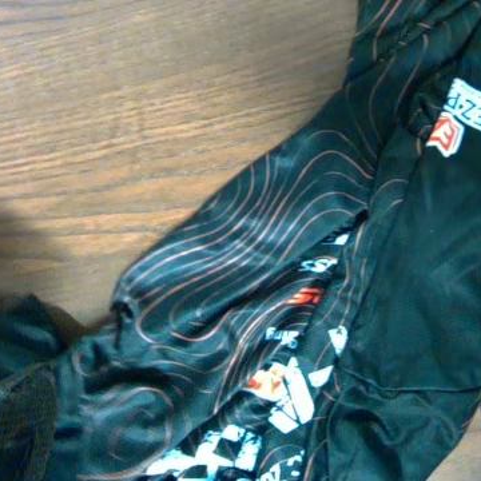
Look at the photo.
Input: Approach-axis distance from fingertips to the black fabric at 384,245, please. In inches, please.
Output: approx. 7.6 inches
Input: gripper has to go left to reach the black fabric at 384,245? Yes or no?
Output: no
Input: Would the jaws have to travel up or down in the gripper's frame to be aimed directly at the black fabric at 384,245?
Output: down
